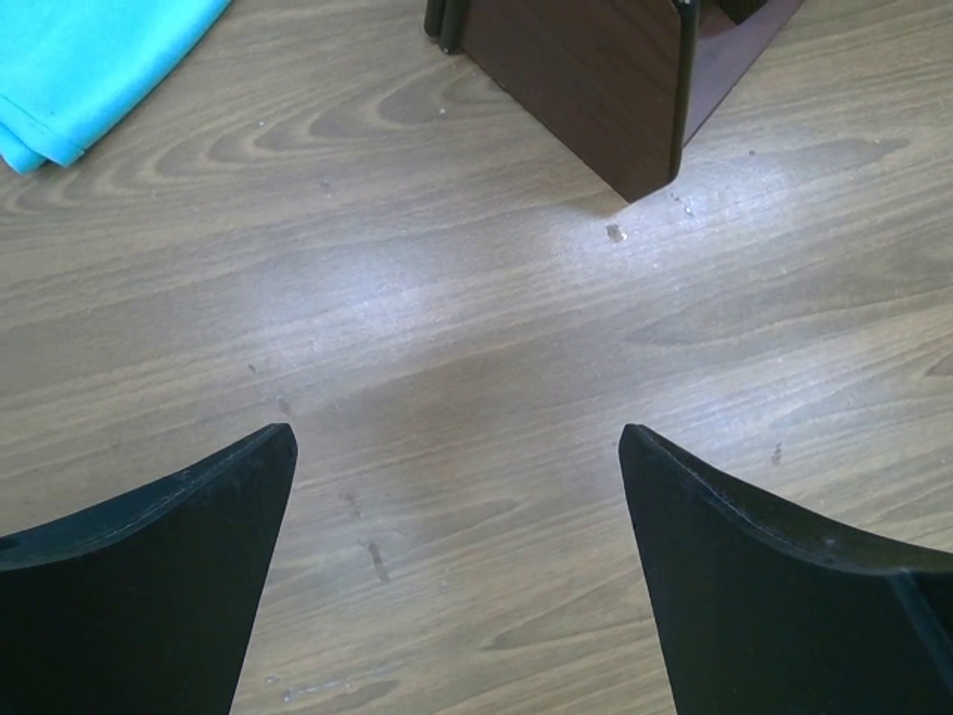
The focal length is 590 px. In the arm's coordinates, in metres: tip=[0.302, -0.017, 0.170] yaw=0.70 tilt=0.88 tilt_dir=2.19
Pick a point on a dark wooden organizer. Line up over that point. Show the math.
Dark wooden organizer: at (623, 78)
Spot straight below the gripper: (440, 401)
Gap right in the picture ≈ 0.068 m
Gap up in the picture ≈ 0.127 m
Picture right, in the arm's axes = (cos(yaw), sin(yaw)) = (cos(0.70), sin(0.70)) = (0.765, 0.644)
Picture up, in the arm's axes = (-sin(yaw), cos(yaw)) = (-0.644, 0.765)
Move = gap right × picture right + gap up × picture up = 0.068 × (0.765, 0.644) + 0.127 × (-0.644, 0.765) = (-0.030, 0.141) m
Goal = tip + move = (0.302, -0.017) + (-0.030, 0.141) = (0.272, 0.124) m
Length of the move = √((-0.030)² + 0.141²) = 0.144 m
Lined up to begin with (within 0.02 m)? 0.144 ≥ 0.02, so no
